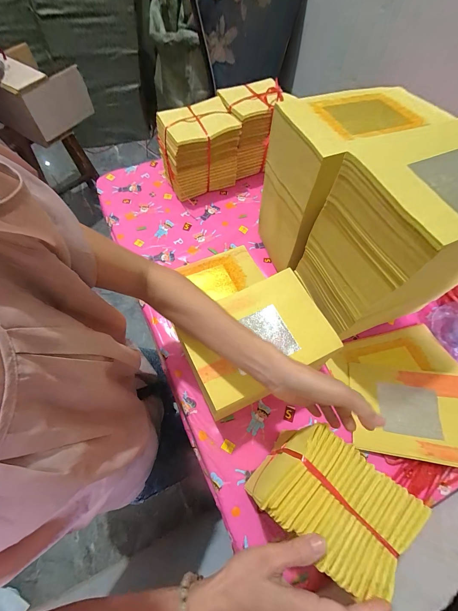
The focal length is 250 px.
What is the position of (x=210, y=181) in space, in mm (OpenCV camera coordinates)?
(-54, -309, 711)

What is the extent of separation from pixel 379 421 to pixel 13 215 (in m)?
0.367

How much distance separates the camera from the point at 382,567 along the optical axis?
0.220 metres

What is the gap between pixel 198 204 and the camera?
2.305 feet

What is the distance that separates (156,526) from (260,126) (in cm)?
135.5

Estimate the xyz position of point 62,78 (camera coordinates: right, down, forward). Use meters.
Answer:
(-0.762, -0.991, 1.265)

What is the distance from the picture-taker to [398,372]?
485mm

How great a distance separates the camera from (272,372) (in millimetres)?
286

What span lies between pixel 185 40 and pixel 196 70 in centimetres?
9.4

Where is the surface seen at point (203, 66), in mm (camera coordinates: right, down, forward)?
(-118, -995, 1244)

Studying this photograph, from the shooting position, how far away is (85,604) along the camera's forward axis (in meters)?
0.230

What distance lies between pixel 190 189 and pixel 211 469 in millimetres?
644

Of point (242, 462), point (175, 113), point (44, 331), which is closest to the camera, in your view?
point (44, 331)

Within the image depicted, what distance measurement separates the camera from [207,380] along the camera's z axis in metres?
0.347

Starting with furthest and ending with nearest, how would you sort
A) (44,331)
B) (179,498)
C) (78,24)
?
(78,24), (179,498), (44,331)

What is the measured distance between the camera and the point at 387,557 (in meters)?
0.224

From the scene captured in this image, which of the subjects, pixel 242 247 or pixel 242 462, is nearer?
pixel 242 462

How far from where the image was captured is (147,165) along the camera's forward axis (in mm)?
764

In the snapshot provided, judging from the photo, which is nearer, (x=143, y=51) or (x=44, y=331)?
(x=44, y=331)

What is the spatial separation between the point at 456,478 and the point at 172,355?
0.537 m

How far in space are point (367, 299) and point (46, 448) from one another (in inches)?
16.32

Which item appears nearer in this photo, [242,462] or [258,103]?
[242,462]

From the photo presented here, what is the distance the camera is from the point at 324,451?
271 mm
